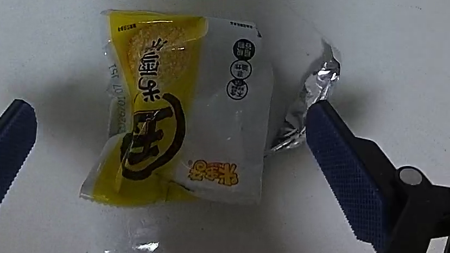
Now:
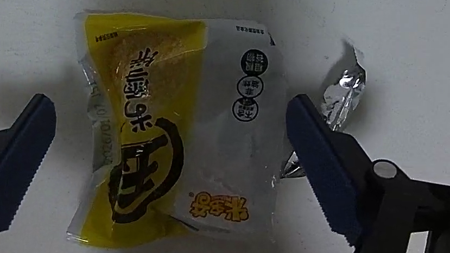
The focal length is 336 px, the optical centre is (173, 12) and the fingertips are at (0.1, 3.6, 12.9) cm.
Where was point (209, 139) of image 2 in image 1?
[206, 113]
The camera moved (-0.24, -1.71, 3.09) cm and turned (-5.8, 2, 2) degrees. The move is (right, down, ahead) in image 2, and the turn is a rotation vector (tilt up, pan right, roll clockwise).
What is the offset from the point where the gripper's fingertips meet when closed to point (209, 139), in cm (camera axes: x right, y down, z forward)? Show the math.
Same point in image 1: (206, 113)
Lens distortion: small
With the camera's turn undone = (206, 113) rotated by (5.8, -2, -2) degrees = (196, 76)
Disparity in y = 76 - 139 = -63 px
Pixels from centre = 76 - 12 = 64 px
Depth = (focal length × move down - pixels from centre × move ahead) / disparity = (336 × (-1.71) - 64 × 3.09) / (-63) = (-574.56 - 197.76) / (-63) = -772.32 / (-63) = 12.3 cm
Right of the camera ≈ 1.4 cm
Down from the camera ≈ 4.9 cm
From the fingertips = (right, down, depth) - fingertips = (1.4, 4.9, 12.3) - (0.1, 3.6, 12.9) = (1.3, 1.3, -0.6) cm
Between the fingers? maybe
